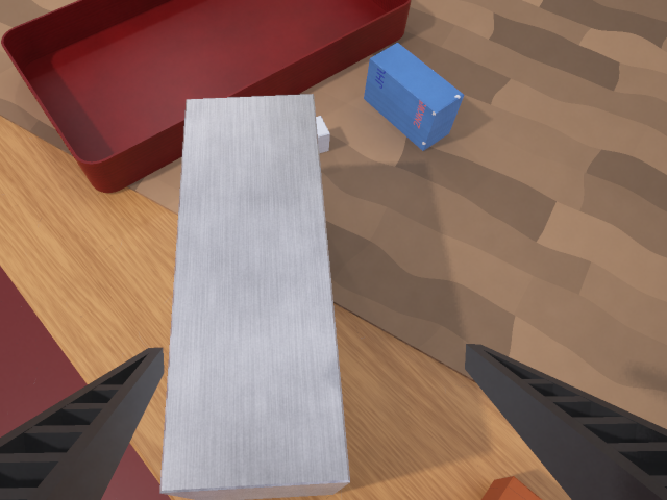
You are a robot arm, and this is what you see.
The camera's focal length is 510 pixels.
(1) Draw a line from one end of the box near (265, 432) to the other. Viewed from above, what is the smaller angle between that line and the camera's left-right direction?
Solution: Around 85°
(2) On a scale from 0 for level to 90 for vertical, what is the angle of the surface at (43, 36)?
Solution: Around 90°
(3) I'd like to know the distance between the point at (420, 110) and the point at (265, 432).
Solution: Around 26.4 cm
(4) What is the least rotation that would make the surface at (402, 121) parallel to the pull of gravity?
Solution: Around 0°
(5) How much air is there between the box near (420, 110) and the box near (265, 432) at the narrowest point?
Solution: Around 9.7 cm
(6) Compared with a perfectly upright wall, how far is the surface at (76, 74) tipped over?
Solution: Around 90°
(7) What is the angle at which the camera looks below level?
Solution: Around 62°
